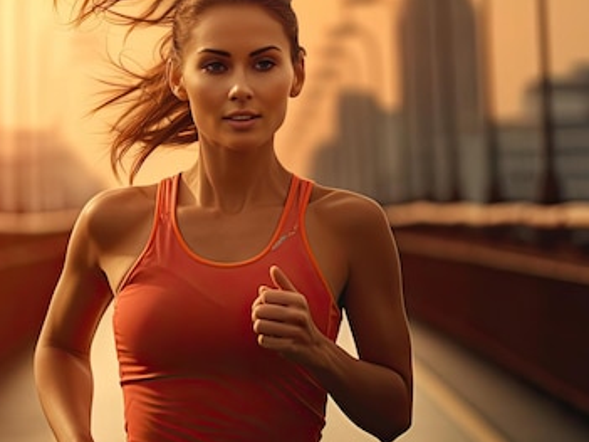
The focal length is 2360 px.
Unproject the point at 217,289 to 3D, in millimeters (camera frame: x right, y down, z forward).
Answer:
(-125, 111, 3800)

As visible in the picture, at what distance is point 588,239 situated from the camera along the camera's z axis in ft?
69.2

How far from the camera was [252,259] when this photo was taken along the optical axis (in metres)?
3.83

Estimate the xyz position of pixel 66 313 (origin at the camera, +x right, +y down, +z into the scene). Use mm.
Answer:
(-403, 163, 4150)

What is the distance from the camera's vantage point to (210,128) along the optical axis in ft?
12.6

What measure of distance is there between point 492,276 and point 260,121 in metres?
22.2

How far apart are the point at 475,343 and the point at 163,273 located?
79.3 ft

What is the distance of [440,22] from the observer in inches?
2458

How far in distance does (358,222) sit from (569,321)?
49.9 ft

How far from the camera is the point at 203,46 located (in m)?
3.86

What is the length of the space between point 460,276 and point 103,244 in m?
26.4

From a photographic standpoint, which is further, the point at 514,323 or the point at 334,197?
the point at 514,323

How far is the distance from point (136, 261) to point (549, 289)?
1679 centimetres

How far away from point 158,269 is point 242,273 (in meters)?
0.15

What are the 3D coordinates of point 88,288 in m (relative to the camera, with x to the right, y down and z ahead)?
(-0.36, 0.12, 4.12)

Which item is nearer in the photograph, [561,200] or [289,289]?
[289,289]

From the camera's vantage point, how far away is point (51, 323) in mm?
4188

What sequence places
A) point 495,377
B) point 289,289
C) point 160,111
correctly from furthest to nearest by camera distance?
point 495,377 > point 160,111 > point 289,289

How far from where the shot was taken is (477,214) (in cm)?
3546

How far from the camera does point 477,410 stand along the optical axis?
1926cm

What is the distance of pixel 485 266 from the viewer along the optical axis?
26832mm

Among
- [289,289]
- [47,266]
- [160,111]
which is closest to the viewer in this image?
[289,289]
